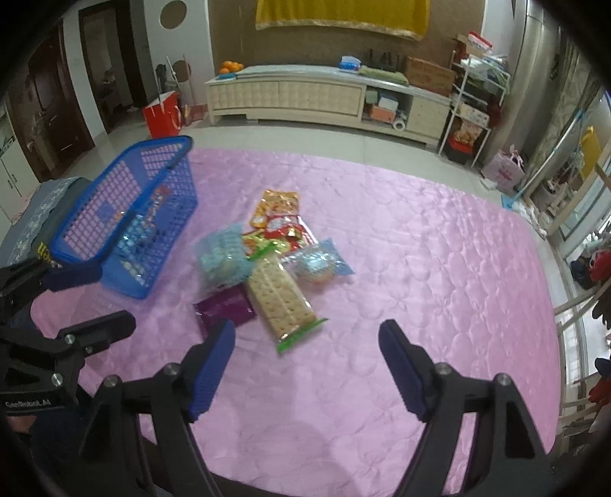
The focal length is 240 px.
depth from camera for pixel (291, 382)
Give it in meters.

~0.210m

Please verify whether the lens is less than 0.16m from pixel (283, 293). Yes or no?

No

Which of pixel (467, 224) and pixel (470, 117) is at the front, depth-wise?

Pixel (467, 224)

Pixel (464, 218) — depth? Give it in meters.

~0.339m

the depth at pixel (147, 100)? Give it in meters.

~1.864m

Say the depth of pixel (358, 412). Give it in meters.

~0.194m

